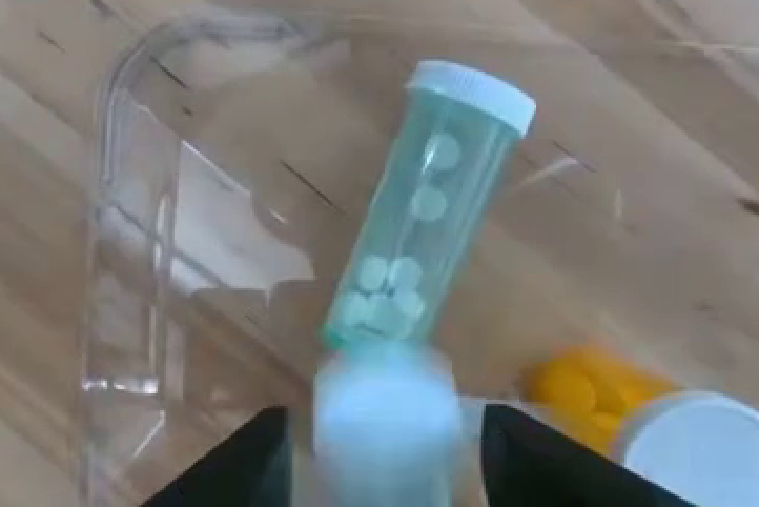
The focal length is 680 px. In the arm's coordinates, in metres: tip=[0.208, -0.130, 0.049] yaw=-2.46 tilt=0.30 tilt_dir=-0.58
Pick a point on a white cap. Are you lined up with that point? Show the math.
White cap: at (440, 76)
Going straight down, the gripper lands at: (396, 370)
Error right in the image ≈ 0.008 m
Error up in the image ≈ 0.063 m
Image right, in the arm's axes = (cos(yaw), sin(yaw)) = (cos(-2.46), sin(-2.46)) = (-0.777, -0.630)
Image up, in the arm's axes = (-sin(yaw), cos(yaw)) = (0.630, -0.777)
Move = error right × image right + error up × image up = 0.008 × (-0.777, -0.630) + 0.063 × (0.630, -0.777) = (0.033, -0.054) m
New position = tip + move = (0.208, -0.130) + (0.033, -0.054) = (0.241, -0.184) m
Distance to move = √(0.033² + (-0.054)²) = 0.063 m
Lined up (within 0.02 m)? 0.063 ≥ 0.02, so no
